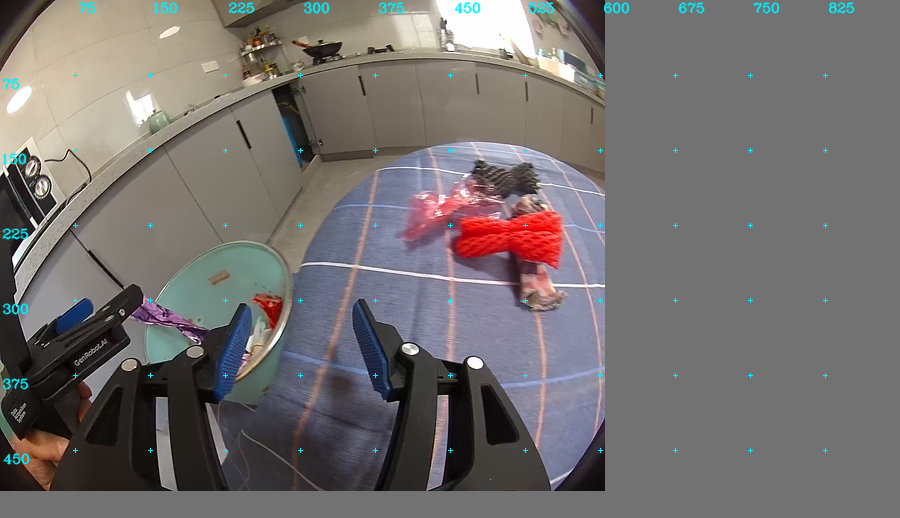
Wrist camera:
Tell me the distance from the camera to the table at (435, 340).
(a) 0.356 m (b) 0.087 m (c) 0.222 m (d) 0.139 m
d
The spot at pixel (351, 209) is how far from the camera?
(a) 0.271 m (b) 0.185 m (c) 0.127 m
a
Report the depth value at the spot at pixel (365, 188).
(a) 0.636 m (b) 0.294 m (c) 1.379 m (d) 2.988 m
b
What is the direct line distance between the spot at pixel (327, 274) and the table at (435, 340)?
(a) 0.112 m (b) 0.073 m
a
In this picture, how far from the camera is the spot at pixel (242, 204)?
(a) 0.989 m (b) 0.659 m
a
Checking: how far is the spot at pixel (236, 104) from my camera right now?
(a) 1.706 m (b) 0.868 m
b
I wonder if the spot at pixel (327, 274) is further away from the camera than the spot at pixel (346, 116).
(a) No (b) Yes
a
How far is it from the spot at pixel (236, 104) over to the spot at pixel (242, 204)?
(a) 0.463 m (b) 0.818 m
a
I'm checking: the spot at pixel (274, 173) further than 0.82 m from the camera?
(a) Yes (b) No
a
